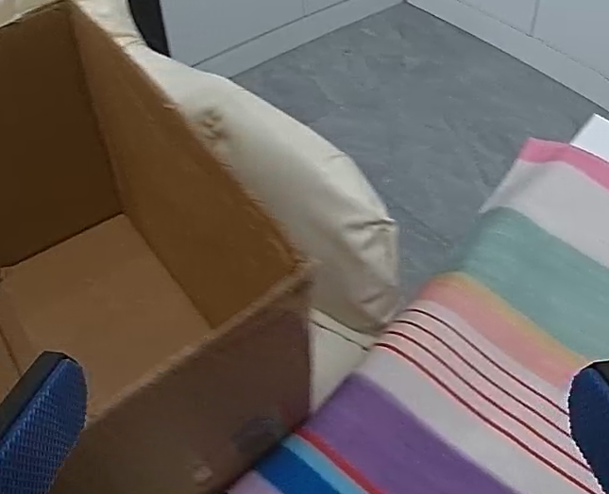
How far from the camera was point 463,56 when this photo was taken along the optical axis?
1.391 metres

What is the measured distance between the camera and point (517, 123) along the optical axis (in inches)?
48.11

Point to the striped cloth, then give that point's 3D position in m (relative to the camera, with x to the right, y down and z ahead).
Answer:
(472, 478), at (0.099, 0.142, 0.321)

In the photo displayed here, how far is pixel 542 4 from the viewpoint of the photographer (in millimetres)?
1217

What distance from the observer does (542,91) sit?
4.233ft

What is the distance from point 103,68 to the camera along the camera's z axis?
13.79 inches

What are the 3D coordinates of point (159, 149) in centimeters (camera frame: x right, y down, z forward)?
(-8.6, -5.7, 33.1)

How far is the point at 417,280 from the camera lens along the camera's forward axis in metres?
0.979

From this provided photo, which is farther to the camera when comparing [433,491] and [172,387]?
[433,491]

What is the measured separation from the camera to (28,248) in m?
0.465

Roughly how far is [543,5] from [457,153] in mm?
458

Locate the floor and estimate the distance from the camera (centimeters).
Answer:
(397,54), 140.5 centimeters

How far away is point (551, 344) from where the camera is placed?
1.228 feet

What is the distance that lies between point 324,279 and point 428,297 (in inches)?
3.02

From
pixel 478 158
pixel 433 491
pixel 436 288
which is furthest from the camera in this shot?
pixel 478 158

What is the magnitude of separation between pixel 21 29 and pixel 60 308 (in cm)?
22.3

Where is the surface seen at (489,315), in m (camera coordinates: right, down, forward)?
(0.129, 0.049, 0.391)

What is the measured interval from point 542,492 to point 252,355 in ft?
0.693

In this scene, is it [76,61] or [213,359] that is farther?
[76,61]
